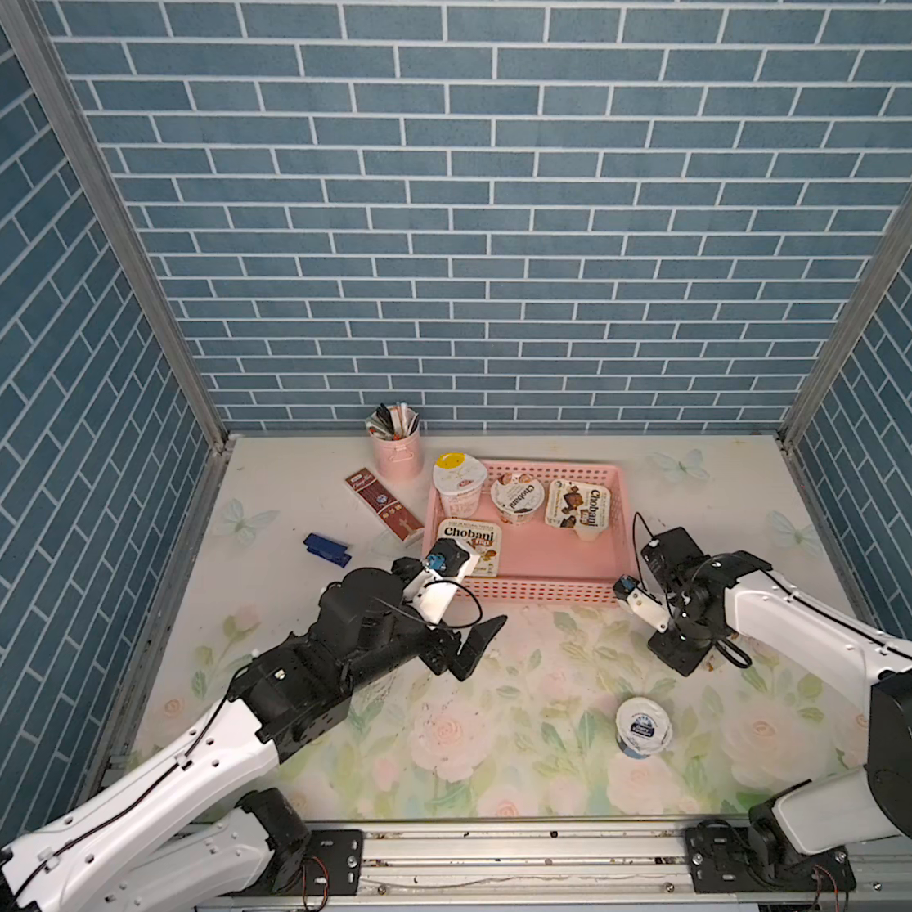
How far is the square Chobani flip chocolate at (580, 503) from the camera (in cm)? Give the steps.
Physical span ~ 11.7 cm
Endpoints: (546, 503), (613, 503)
Span in pixels = 613 - 546 = 67 px
Focal length ~ 600 px
Depth = focal length * physical span / span in pixels = 600 * 11.7 / 67 = 104.8 cm
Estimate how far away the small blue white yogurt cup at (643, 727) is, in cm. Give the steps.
Physical span ~ 8.0 cm
Endpoints: (643, 695), (643, 759)
Span in pixels = 759 - 695 = 64 px
Depth = focal length * physical span / span in pixels = 600 * 8.0 / 64 = 75.0 cm
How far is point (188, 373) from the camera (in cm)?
111.9
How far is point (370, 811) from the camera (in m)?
0.794
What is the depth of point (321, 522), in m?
1.100
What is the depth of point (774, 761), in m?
0.838
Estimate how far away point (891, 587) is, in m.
0.976
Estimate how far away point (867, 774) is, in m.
0.484
